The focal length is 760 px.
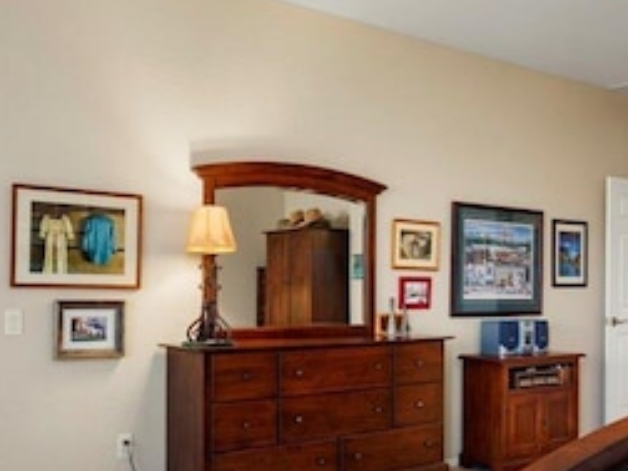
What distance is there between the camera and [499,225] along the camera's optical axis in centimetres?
523

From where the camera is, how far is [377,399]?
407 cm

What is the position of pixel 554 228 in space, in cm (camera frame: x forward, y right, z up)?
(554, 179, 5)

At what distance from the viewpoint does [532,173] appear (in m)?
5.46

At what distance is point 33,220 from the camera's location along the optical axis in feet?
11.9

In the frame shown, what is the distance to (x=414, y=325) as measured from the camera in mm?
4816

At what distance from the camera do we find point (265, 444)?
12.0ft

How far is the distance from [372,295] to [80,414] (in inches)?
70.0

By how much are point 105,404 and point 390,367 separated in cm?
148

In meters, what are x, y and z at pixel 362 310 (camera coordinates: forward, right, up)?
(4.51, 0.30, -0.46)

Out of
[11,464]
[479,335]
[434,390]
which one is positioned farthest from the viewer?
[479,335]

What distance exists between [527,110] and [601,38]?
2.68 feet

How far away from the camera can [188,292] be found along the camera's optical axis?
4.01m

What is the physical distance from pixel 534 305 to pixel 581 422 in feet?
3.34

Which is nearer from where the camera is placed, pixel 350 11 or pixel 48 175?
pixel 48 175

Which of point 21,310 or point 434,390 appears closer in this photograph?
point 21,310

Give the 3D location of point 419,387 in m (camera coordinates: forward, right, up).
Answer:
(4.24, 0.61, -0.87)

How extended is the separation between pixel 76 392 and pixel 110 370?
0.19 m

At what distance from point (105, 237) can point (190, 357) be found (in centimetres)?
71

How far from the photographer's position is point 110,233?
381cm

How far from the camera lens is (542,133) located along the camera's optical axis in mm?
5527

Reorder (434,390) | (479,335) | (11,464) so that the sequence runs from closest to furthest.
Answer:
(11,464)
(434,390)
(479,335)

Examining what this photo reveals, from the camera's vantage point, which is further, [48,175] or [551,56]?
[551,56]
